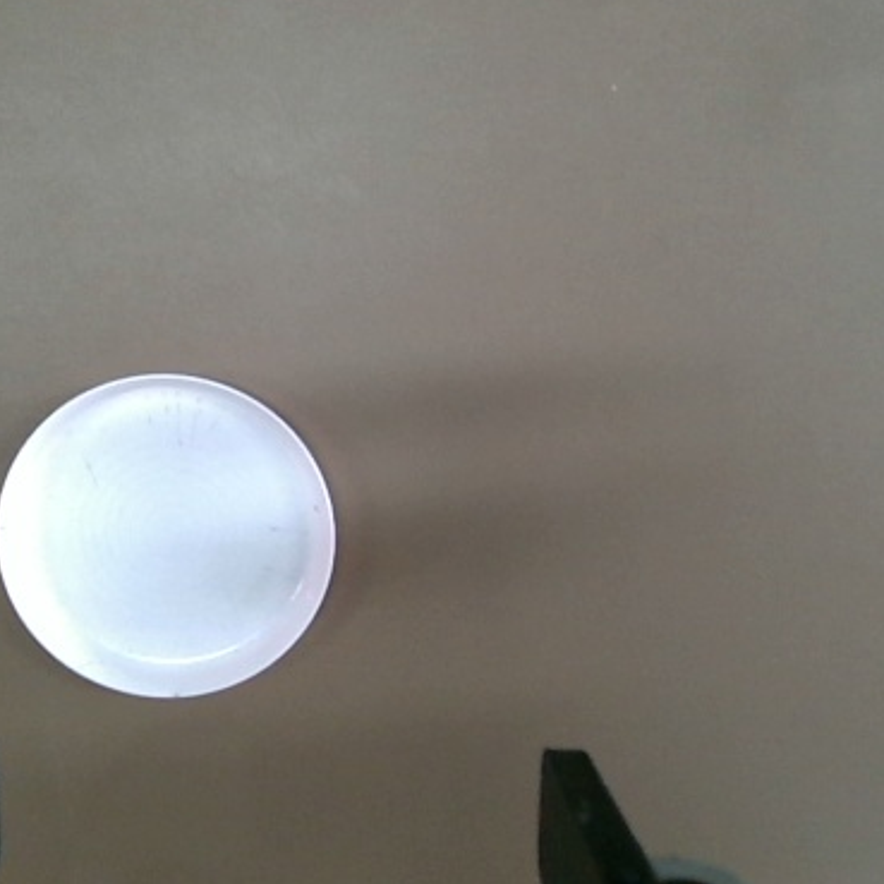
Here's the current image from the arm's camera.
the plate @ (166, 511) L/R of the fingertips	left
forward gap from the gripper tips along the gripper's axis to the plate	0.359 m
